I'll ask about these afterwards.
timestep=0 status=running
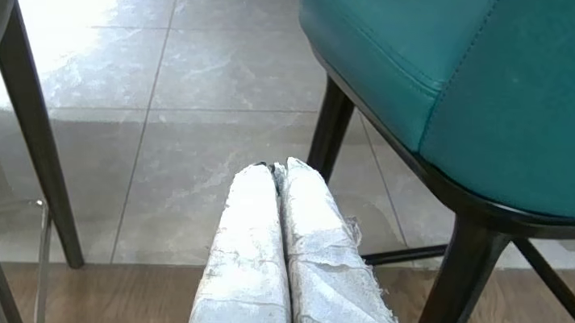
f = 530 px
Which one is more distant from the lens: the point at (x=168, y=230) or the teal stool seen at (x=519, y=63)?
The point at (x=168, y=230)
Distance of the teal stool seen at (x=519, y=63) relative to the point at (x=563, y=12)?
~1.4 inches
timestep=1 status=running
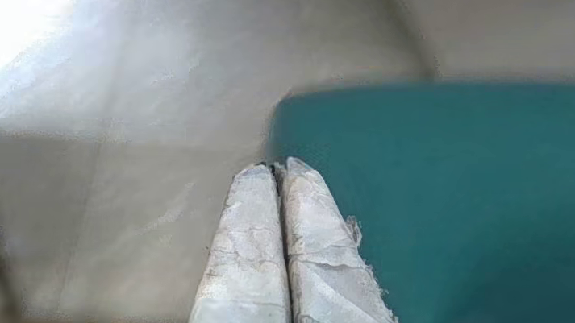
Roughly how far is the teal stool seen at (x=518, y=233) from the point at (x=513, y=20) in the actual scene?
~40.2 inches
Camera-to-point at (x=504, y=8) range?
~51.3 inches
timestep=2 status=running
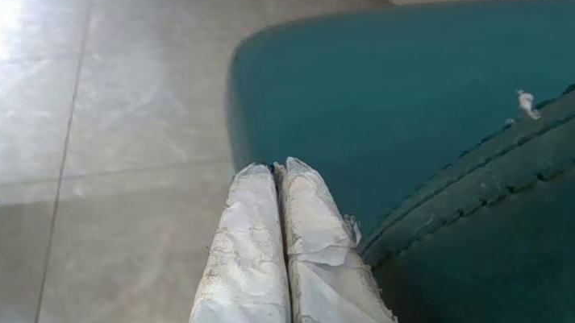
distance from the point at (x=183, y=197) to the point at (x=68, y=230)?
~9.9 inches
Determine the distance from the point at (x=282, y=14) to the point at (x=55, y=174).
~36.2 inches
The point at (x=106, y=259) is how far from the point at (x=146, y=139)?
~14.6 inches
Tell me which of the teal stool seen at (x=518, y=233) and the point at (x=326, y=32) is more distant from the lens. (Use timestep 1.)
The point at (x=326, y=32)
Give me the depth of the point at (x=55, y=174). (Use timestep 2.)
~45.5 inches
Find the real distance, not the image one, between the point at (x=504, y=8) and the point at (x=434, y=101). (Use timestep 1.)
~36.5 inches
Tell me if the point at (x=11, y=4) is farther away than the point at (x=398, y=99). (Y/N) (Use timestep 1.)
Y
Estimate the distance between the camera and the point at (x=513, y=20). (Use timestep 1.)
~49.7 inches
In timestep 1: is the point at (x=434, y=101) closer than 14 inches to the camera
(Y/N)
N
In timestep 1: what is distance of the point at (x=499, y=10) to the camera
~52.2 inches
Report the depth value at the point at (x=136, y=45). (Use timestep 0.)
~69.1 inches
